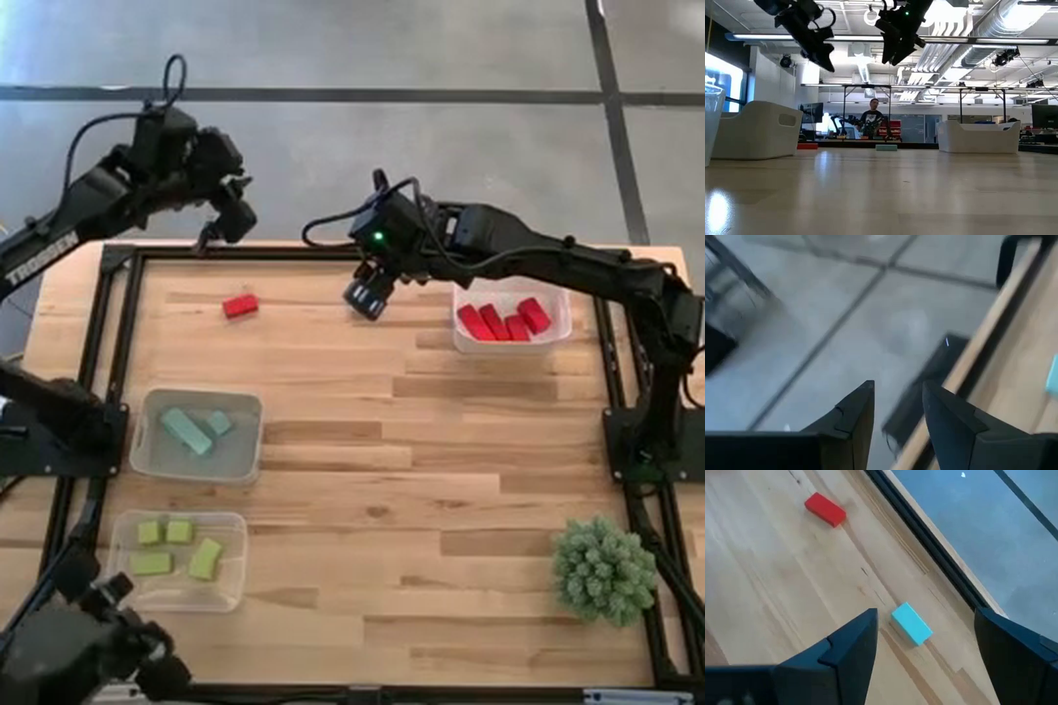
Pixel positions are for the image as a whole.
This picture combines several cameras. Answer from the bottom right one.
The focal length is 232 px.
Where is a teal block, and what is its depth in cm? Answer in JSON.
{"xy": [911, 623], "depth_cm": 33.5}
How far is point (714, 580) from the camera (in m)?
0.321
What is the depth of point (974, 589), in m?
0.370
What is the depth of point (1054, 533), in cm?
162.2
